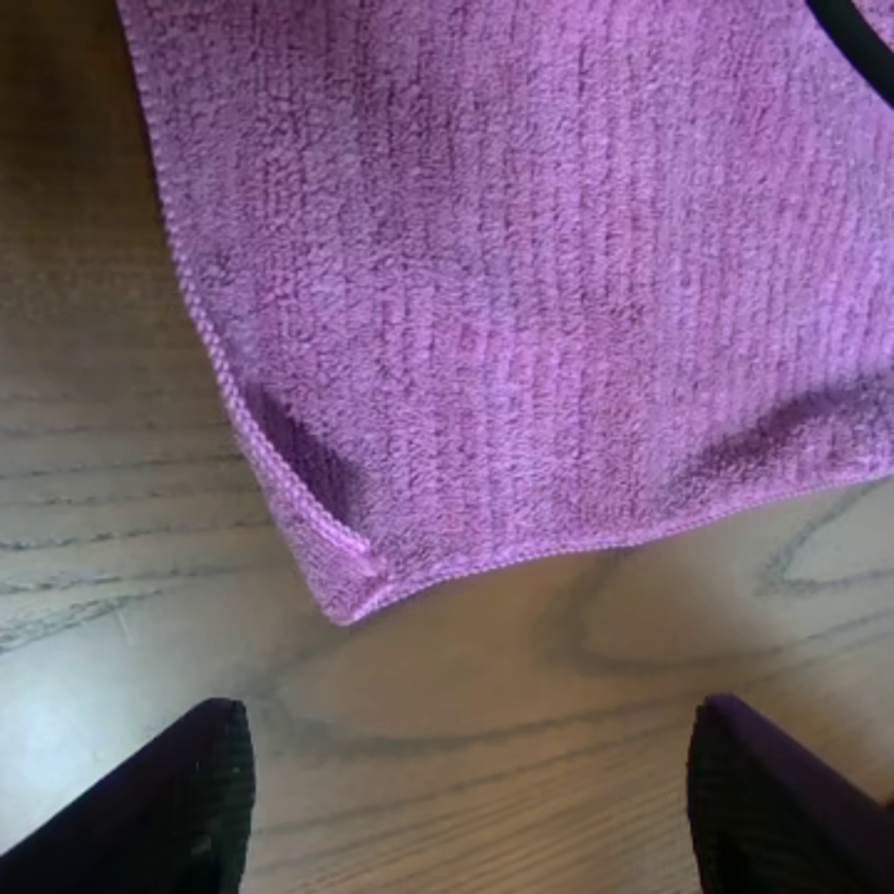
the cloth located at (599,274) observed depth (mm): 212
the cloth located at (599,274) lateral position vs fingertips (mm; count right as positive): 38
vertical error from the gripper axis to the cloth located at (599,274), wrist view (mm; count down as positive): -20
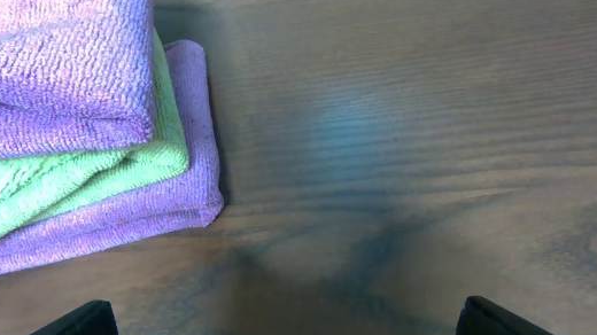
the lime-green cloth located at (59,178) observed depth (mm): 161
the lime-green cloth located at (59,178) lateral position vs fingertips (mm; positive means right): -95
vertical error from the gripper axis to the lime-green cloth located at (59,178), wrist view (mm; use signs: + is down): -4
